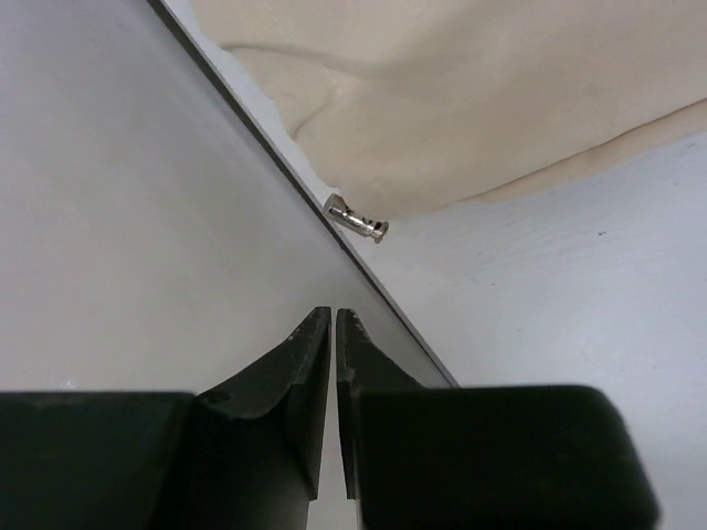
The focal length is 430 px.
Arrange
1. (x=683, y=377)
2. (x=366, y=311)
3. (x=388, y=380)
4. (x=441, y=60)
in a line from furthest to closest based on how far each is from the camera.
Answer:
(x=366, y=311) → (x=683, y=377) → (x=441, y=60) → (x=388, y=380)

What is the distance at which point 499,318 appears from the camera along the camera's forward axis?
168 mm

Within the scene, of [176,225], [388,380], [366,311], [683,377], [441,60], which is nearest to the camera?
[388,380]

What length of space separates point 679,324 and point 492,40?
0.337 ft

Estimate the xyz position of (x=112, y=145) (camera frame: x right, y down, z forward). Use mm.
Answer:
(-107, -58, 196)

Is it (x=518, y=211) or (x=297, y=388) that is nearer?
(x=297, y=388)

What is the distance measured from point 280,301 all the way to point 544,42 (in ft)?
0.55

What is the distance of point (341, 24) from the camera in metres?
0.13

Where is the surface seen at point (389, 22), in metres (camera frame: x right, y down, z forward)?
(0.012, -0.069, 0.119)

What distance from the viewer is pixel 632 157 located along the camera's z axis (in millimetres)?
104

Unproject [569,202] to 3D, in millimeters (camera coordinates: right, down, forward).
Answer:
(66, -20, 125)

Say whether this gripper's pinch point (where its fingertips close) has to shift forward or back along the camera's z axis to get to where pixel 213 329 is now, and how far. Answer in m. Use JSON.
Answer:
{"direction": "forward", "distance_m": 0.056}

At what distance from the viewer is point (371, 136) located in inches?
5.63

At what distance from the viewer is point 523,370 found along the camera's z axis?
178 millimetres

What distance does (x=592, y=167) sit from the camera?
4.31 inches

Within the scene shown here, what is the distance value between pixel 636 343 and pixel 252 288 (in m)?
0.17

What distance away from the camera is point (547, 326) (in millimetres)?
158

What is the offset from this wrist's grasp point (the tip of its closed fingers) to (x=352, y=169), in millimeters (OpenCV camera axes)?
(7, -52, 2)

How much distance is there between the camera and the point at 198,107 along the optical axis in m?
0.22

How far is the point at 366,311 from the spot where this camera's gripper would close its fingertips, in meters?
0.11

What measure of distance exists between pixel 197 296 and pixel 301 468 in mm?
123

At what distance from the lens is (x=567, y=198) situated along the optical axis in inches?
4.91

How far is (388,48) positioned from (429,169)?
0.04 meters

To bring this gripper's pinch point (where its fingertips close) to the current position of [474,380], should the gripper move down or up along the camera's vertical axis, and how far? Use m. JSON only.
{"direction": "down", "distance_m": 0.034}

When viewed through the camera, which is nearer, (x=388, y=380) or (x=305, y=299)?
(x=388, y=380)

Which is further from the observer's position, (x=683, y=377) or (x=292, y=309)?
(x=292, y=309)

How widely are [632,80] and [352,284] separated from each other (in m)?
0.18
